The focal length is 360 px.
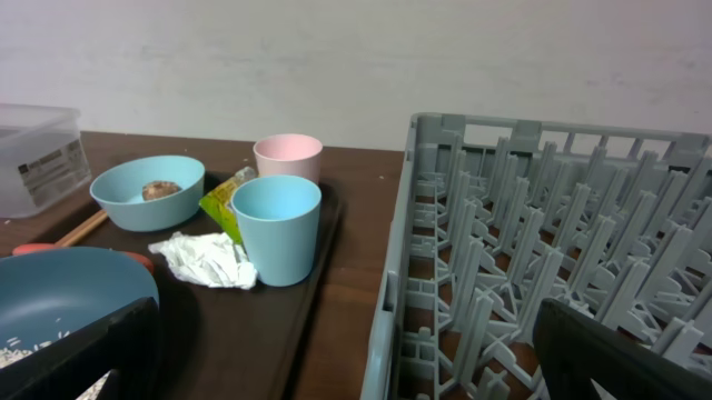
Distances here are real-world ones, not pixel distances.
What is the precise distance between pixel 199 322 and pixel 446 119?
371 millimetres

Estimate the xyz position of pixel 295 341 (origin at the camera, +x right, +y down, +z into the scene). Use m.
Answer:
(-0.045, 0.113, 0.282)

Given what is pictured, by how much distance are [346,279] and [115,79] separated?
1.825ft

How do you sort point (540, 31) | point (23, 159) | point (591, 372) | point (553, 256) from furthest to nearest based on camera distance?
point (540, 31) → point (23, 159) → point (553, 256) → point (591, 372)

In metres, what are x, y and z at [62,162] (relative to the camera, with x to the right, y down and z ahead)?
(-0.362, -0.044, 0.447)

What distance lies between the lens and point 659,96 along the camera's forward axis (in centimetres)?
53.0

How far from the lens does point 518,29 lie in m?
0.504

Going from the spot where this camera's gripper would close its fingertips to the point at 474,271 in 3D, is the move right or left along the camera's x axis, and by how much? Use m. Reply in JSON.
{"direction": "right", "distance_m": 0.090}

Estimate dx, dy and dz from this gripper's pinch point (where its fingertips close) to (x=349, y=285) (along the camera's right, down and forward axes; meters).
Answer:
(-0.002, 0.047, 0.246)

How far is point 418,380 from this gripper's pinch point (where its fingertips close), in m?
0.182

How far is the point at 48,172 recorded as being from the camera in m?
0.429

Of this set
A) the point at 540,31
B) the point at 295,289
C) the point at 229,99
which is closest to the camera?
the point at 295,289

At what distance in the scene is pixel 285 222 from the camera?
282 mm

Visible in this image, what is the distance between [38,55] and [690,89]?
1030 millimetres

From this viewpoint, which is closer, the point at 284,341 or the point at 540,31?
the point at 284,341

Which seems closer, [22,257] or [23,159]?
[22,257]

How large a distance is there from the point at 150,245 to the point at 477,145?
1.337 feet

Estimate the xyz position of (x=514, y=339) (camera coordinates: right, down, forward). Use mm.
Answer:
(125, 109, 276)

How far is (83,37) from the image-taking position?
0.581 m

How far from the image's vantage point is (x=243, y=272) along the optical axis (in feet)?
1.029

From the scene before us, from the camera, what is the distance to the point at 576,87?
535 millimetres

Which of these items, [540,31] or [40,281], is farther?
[540,31]

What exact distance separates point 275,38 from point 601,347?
575mm

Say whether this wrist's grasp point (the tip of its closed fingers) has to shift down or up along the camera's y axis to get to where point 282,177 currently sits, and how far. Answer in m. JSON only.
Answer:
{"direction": "up", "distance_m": 0.054}

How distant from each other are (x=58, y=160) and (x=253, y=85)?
285 mm

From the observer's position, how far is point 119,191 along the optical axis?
16.82 inches

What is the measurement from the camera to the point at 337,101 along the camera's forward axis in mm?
587
